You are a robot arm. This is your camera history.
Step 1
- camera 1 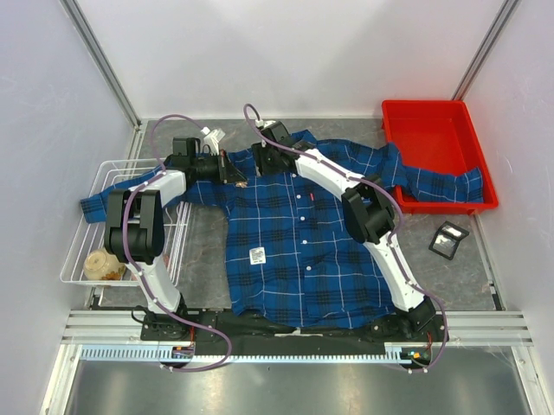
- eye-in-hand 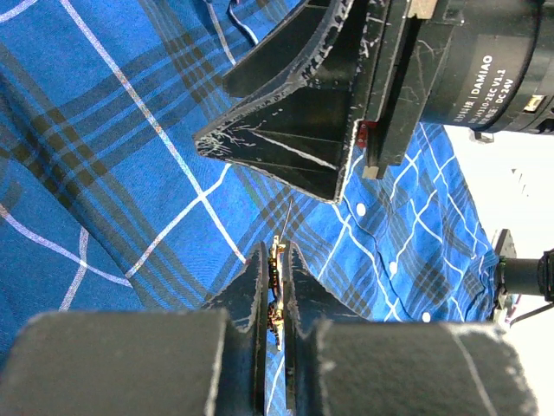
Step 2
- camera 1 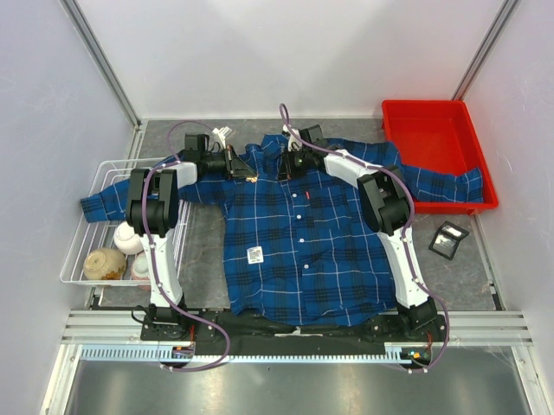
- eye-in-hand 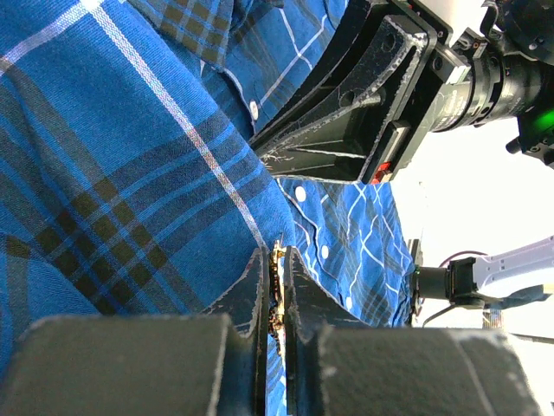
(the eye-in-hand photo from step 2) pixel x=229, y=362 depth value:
3.9 centimetres
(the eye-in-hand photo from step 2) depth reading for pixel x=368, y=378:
3.0 centimetres
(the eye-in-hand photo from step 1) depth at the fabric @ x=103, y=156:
17.2 centimetres
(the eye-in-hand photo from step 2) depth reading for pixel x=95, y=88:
11.1 centimetres
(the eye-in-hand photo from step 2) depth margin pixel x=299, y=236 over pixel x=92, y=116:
16.5 centimetres
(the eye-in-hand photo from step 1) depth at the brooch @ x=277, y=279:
10.7 centimetres
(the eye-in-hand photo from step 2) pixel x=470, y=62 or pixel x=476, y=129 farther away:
pixel x=476, y=129
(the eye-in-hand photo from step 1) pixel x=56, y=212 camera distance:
15.3 centimetres
